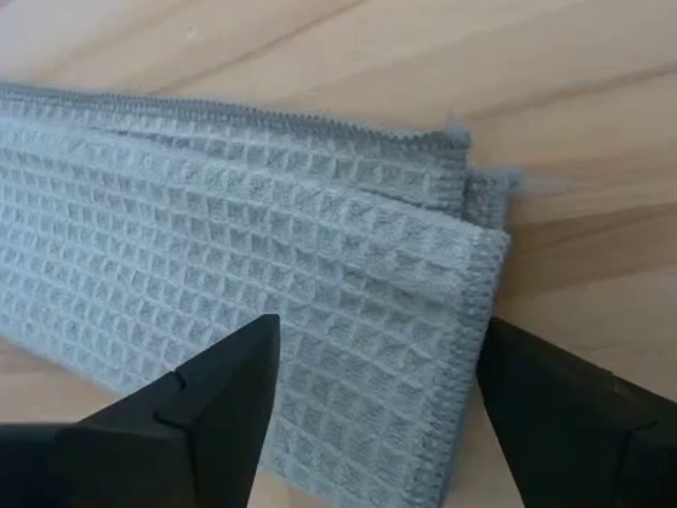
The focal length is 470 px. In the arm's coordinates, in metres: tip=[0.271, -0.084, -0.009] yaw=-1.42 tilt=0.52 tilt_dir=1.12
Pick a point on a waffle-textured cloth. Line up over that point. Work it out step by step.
Waffle-textured cloth: at (113, 221)
Spot straight below the gripper: (391, 332)
Gap right in the image: about -0.094 m
Gap up in the image: about 0.025 m
Image right, in the arm's axes = (cos(yaw), sin(yaw)) = (cos(-1.42), sin(-1.42)) = (0.150, -0.989)
Image up, in the arm's axes = (-sin(yaw), cos(yaw)) = (0.989, 0.150)
Move = gap right * image right + gap up * image up = -0.094 * (0.150, -0.989) + 0.025 * (0.989, 0.150) = (0.011, 0.097) m
New position = tip + move = (0.271, -0.084) + (0.011, 0.097) = (0.282, 0.013) m
Length of the move = sqrt(0.011^2 + 0.097^2) = 0.098 m
Lined up before moving (within 0.02 m)? 0.098 >= 0.02, so no
